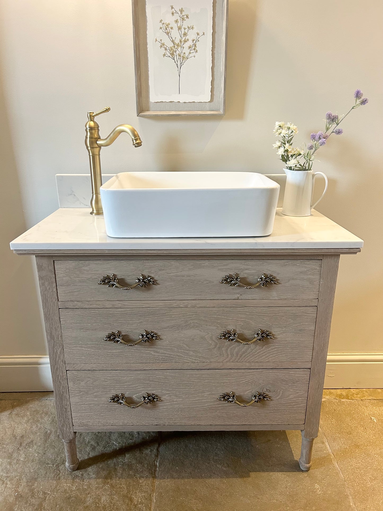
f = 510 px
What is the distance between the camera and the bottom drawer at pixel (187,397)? Depth: 145.0cm.
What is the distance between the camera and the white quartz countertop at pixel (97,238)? Depth: 131.6cm.
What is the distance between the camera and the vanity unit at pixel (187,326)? Depth: 137.9cm.
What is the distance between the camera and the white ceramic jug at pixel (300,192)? Depth: 150.9cm.
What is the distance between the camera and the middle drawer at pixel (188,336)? Depth: 138.9cm.
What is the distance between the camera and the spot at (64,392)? Depth: 143.9cm.
